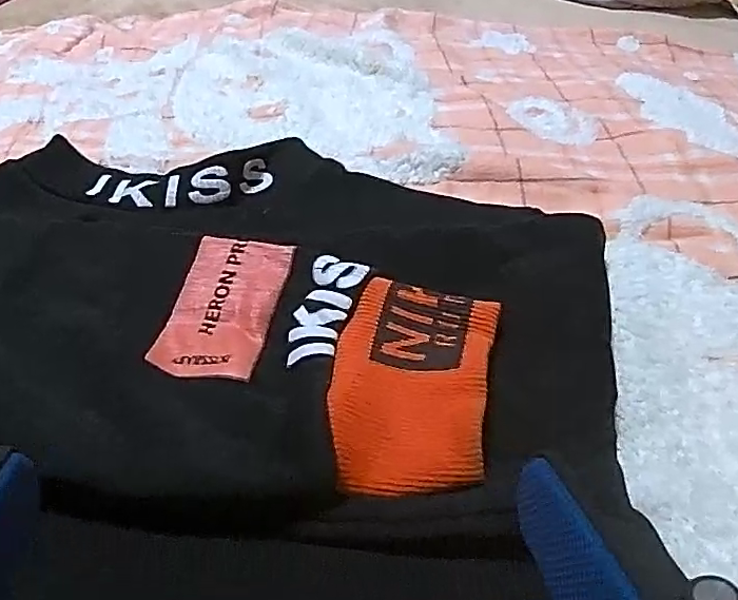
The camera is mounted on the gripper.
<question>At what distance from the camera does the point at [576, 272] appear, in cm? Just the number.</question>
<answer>25.6</answer>
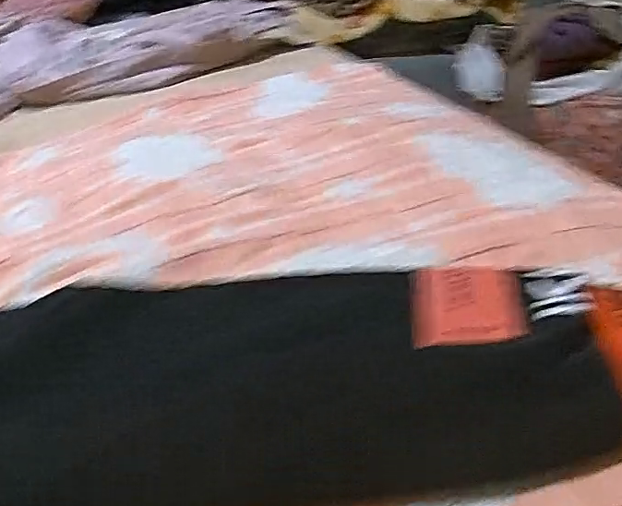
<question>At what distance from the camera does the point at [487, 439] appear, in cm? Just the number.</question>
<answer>18.3</answer>
